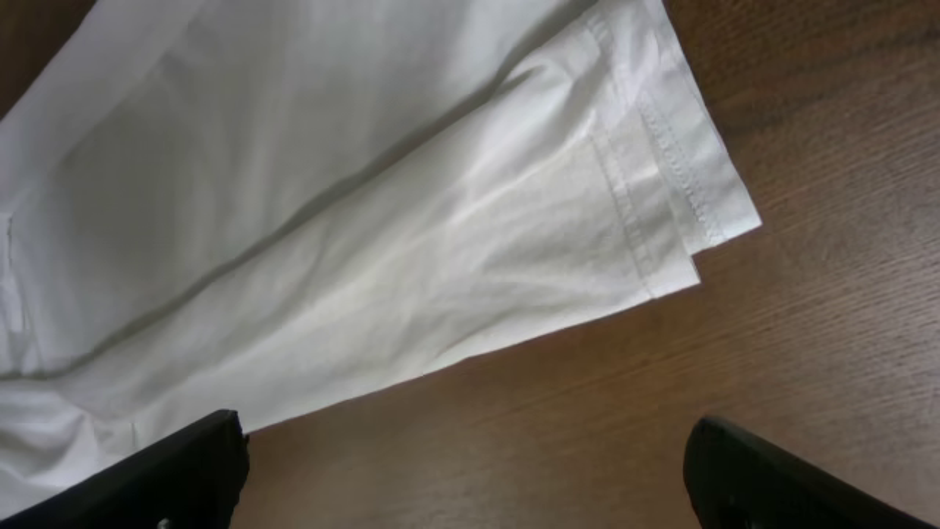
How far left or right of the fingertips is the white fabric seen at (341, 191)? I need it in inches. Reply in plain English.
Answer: 2.6 inches to the left, more or less.
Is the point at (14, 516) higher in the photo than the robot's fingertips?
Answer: No.
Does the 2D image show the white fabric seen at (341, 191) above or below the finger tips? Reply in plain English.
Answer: In the 2D image, the white fabric seen at (341, 191) is above the finger tips.
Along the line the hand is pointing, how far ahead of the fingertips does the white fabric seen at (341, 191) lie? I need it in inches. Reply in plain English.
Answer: The white fabric seen at (341, 191) is 6.8 inches ahead.
